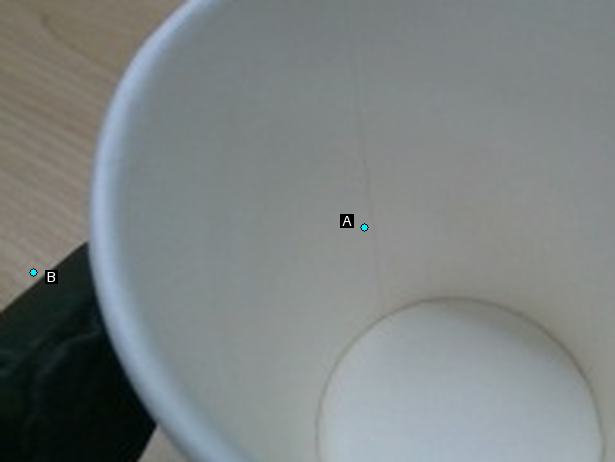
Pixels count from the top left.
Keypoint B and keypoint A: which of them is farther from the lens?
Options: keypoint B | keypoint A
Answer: keypoint B
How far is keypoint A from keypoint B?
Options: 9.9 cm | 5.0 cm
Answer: 9.9 cm
